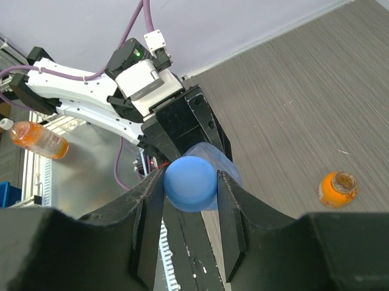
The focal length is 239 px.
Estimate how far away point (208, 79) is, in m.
0.779
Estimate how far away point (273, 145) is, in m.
0.619
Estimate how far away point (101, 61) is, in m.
0.744
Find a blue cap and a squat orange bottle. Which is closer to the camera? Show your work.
Blue cap: at (190, 183), depth ≈ 13.6 cm
Squat orange bottle: at (39, 139), depth ≈ 73.6 cm
Comparison: 13.6 < 73.6
Closer to the camera: blue cap
